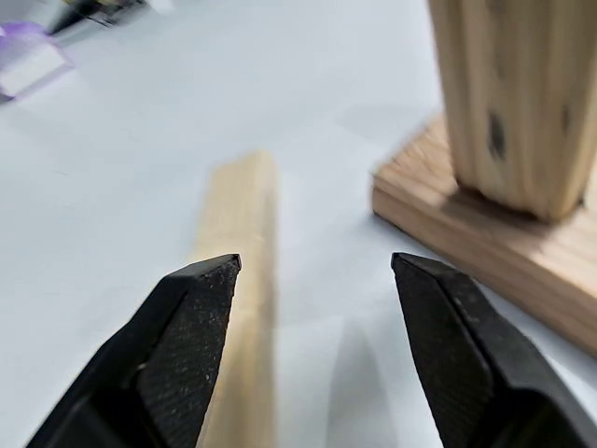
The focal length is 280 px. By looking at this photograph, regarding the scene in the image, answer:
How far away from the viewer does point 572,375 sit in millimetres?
92

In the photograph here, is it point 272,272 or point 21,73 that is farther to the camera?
point 21,73

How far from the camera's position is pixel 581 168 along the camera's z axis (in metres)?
0.081

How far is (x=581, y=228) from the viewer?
0.306ft

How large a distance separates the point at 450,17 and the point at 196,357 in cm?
10.0

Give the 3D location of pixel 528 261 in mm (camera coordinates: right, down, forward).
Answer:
(73, 6, 94)

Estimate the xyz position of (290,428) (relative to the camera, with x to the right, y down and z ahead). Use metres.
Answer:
(-0.006, 0.064, 0.097)

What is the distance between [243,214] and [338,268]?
0.186ft

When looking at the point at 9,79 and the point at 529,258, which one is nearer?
the point at 529,258

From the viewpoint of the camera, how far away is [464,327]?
58 mm

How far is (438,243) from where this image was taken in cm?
12.0

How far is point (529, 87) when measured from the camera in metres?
0.065

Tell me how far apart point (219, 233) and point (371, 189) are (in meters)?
0.079

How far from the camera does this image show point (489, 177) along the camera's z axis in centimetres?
9.9

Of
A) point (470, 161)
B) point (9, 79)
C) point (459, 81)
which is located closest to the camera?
point (459, 81)

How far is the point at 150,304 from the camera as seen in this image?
63mm
